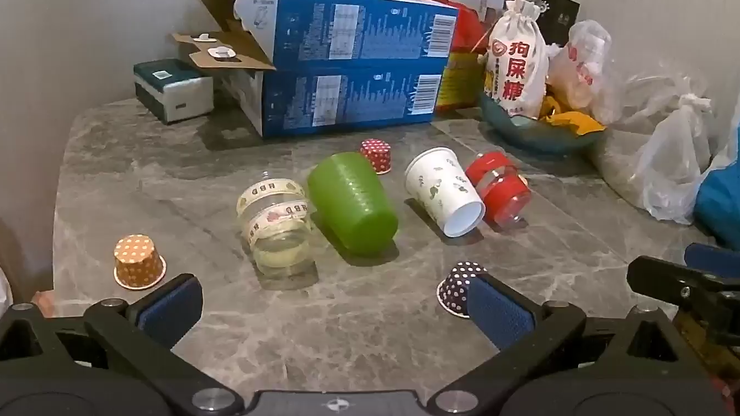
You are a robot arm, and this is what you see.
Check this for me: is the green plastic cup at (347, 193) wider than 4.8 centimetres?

Yes.

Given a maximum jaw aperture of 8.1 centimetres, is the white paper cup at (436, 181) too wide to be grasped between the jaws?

No.

